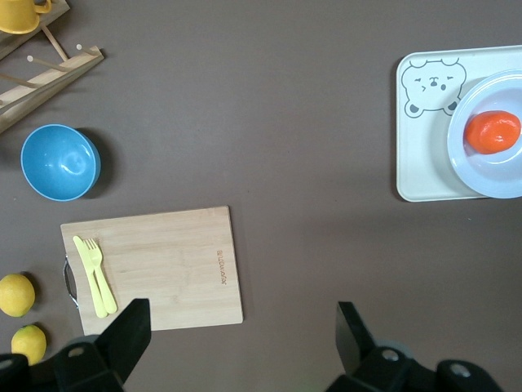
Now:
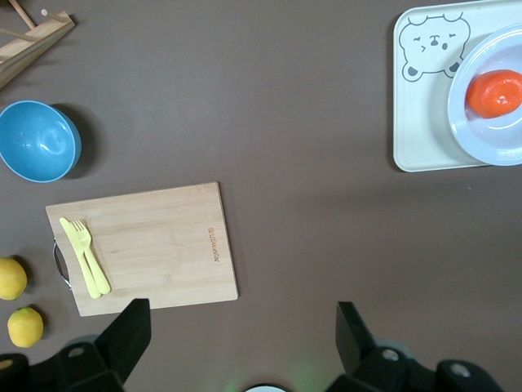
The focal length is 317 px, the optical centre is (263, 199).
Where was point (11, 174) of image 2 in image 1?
[30, 192]
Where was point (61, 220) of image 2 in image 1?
[75, 238]
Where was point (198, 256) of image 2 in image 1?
[206, 278]
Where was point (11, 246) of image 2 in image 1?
[22, 262]
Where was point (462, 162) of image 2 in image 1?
[462, 194]
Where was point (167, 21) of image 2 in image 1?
[189, 57]
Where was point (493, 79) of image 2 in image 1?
[489, 119]
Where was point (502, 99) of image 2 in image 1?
[498, 137]
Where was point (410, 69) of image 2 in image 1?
[412, 106]
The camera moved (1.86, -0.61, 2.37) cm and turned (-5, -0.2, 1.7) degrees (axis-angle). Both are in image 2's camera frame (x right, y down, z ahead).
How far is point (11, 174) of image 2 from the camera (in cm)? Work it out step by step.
Match in image 1: (30, 192)
Lens distortion: small
With the camera's turn undone = (30, 192) rotated by (5, 0.2, -1.7) degrees = (30, 171)
Shift in x = 30 - 11 = 19 px
Pixels from centre = 30 - 263 = -233 px
Depth = (focal length × move right - pixels from centre × move ahead) / shift = (317 × 1.86 - (-233) × 2.37) / 19 = (589.62 - (-552.21)) / 19 = 1141.83 / 19 = 60.1 cm
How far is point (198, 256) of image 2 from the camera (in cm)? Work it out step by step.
Match in image 1: (206, 278)
Lens distortion: small
With the camera's turn undone = (206, 278) rotated by (5, 0.2, -1.7) degrees = (210, 251)
Shift in x = 210 - 198 = 12 px
Pixels from centre = 210 - 263 = -53 px
Depth = (focal length × move right - pixels from centre × move ahead) / shift = (317 × 1.86 - (-53) × 2.37) / 12 = (589.62 - (-125.61)) / 12 = 715.23 / 12 = 59.6 cm
